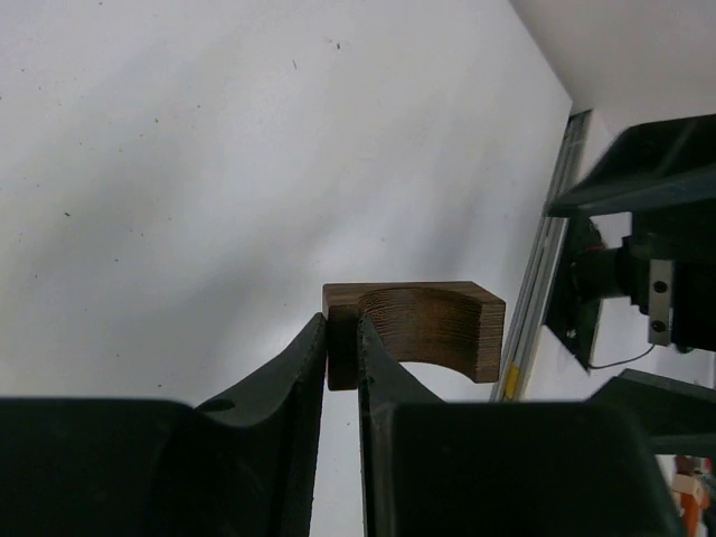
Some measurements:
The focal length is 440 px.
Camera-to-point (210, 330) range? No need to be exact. About 286 mm
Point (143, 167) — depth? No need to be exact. About 273 mm
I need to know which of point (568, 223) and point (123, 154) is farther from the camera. Point (568, 223)
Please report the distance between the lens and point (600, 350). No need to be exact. About 596 mm
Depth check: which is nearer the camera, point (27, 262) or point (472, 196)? Point (27, 262)
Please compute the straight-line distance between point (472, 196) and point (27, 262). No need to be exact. About 394 mm
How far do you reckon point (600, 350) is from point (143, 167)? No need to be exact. About 592 mm
